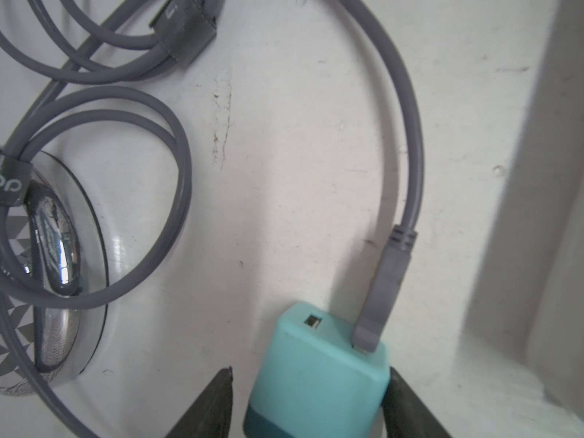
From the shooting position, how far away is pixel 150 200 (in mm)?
132

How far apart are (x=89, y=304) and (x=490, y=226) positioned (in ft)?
0.58

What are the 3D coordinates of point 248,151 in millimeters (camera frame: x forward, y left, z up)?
(111, 19, 27)

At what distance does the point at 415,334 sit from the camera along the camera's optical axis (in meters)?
0.09

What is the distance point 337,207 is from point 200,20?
9.1 cm

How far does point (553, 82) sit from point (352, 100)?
0.190 feet

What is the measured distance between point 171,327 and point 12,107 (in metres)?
0.17

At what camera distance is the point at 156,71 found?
0.12 metres

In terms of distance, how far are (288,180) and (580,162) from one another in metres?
0.09

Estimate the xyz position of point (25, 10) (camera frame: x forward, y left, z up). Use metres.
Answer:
(0.160, 0.161, 0.117)

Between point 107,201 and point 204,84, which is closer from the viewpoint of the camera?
point 204,84

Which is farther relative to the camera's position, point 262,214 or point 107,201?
point 107,201

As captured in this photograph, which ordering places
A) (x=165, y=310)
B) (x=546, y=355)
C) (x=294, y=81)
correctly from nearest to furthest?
(x=546, y=355)
(x=294, y=81)
(x=165, y=310)

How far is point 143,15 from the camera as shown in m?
0.13

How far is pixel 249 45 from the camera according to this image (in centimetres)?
10.9

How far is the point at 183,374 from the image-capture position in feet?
0.42

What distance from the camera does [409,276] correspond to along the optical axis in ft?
0.29

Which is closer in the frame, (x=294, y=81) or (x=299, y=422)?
(x=299, y=422)

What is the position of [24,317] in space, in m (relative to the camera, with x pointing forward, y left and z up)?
(0.140, 0.154, -0.053)

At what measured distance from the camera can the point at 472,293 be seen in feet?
0.27

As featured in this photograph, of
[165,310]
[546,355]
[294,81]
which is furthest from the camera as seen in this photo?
[165,310]

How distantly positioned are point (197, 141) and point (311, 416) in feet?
0.38

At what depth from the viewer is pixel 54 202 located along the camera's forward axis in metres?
0.13
